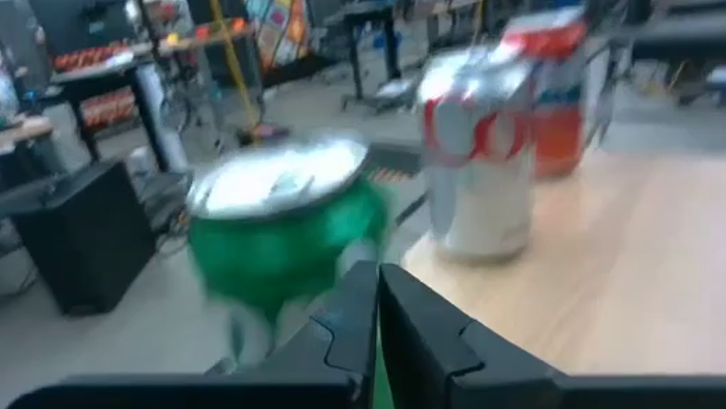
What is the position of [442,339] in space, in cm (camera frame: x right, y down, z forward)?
(1.2, 2.0, 6.8)

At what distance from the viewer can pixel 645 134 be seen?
2.799 meters

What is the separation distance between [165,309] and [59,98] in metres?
1.621

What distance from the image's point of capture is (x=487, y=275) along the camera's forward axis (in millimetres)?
276

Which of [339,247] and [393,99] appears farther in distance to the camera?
[393,99]

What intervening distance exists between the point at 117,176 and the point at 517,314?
7.835 ft

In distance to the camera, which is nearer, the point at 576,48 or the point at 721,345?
the point at 721,345

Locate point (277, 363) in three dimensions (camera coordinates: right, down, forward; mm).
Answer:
(-11, 21, 60)

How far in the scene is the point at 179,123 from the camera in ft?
10.450

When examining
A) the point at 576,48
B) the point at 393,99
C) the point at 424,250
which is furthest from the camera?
the point at 393,99

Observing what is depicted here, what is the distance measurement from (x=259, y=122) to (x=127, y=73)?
4.742 feet

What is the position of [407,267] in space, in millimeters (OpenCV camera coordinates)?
(28, 41, 295)

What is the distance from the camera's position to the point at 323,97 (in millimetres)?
4965

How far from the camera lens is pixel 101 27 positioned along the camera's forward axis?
2.591m

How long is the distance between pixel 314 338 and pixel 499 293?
0.212 meters

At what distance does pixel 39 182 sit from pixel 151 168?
42.77 inches

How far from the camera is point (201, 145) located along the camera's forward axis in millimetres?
4074

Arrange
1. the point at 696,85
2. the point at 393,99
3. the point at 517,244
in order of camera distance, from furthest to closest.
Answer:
the point at 393,99, the point at 696,85, the point at 517,244

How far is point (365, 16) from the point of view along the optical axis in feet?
13.359

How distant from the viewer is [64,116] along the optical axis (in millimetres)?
2792

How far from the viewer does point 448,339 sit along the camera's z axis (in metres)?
0.068

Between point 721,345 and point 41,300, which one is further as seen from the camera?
point 41,300
